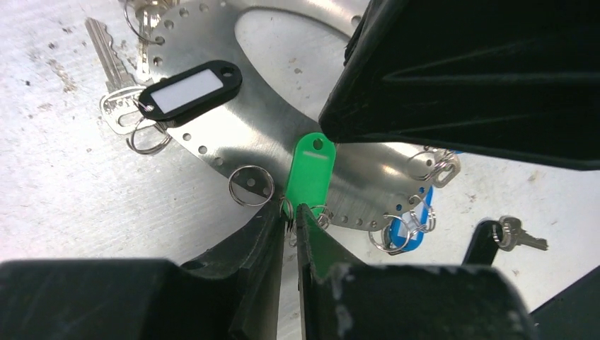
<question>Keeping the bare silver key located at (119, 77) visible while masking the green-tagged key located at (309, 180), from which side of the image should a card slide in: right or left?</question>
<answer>right</answer>
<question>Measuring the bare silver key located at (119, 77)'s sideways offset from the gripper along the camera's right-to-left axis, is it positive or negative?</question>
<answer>positive</answer>
